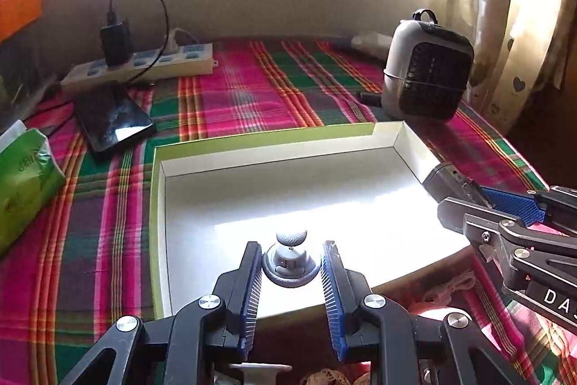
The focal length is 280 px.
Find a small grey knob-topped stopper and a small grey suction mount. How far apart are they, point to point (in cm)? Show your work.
Small grey knob-topped stopper: at (289, 238), depth ≈ 10.4 cm
Small grey suction mount: at (289, 266), depth ≈ 10.9 cm
Offset in the image plane ≈ 1.3 cm
Depth offset = 10.9 − 10.4 = 0.5 cm
Straight-line distance = √(offset in the image plane² + depth offset²) = √(1.3² + 0.5²) = 1.4 cm
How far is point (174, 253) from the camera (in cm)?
17.9
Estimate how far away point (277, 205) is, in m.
0.22
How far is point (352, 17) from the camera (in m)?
0.53
